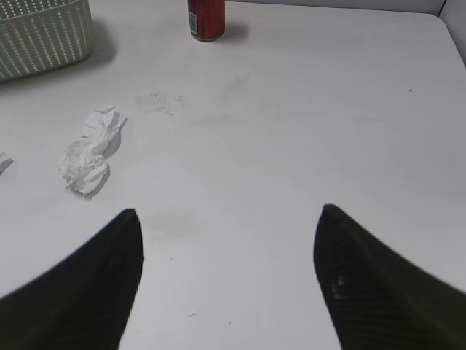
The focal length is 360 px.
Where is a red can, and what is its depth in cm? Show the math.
Location: (205, 17)
Opposite edges: (189, 20), (224, 20)
Span in the image = 224 − 189 = 35 px
Real span ≈ 5.3 cm
Depth = focal length × real span / span in the image = 360 × 5.3 / 35 = 54.5 cm
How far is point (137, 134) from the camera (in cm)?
43.5
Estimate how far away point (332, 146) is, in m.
0.424
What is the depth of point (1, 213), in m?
0.365
